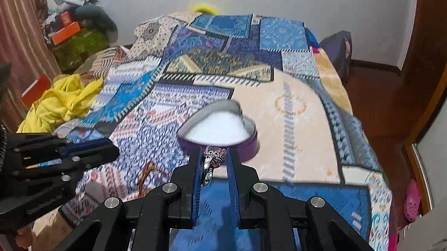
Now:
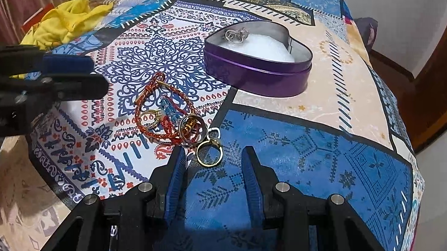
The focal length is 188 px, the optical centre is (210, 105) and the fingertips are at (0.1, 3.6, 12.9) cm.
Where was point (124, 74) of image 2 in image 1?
[125, 162]
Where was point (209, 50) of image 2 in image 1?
[181, 140]
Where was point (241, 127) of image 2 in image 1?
[208, 191]
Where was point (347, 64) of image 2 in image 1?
[300, 114]
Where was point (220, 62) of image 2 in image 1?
[191, 147]
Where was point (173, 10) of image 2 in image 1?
[154, 95]
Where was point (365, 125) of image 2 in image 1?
[309, 170]
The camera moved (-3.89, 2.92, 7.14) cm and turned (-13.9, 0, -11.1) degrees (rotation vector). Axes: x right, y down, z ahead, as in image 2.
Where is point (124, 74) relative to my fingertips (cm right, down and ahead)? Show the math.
Same point in image 1: (125, 162)
Lens distortion: too large to triangulate
Estimated depth ≈ 17.6 cm
Right of the camera ≈ -8.9 cm
Down from the camera ≈ -3.2 cm
Offset = (right, down, depth) - fingertips = (-8.9, -3.2, 17.6) - (0.1, 3.6, 12.9) = (-9.0, -6.8, 4.7) cm
Between the fingers? no
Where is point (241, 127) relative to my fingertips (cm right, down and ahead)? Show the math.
Same point in image 1: (208, 191)
Lens distortion: too large to triangulate
Estimated depth ≈ 13.9 cm
Right of the camera = (x - centre x) × depth / focal length = (241 - 210) × 13.9 / 188 = 2.3 cm
Down from the camera = (y - centre y) × depth / focal length = (127 - 105) × 13.9 / 188 = 1.6 cm
Offset = (right, down, depth) - fingertips = (2.3, 1.6, 13.9) - (0.1, 3.6, 12.9) = (2.2, -2.0, 1.0) cm
Between the fingers? maybe
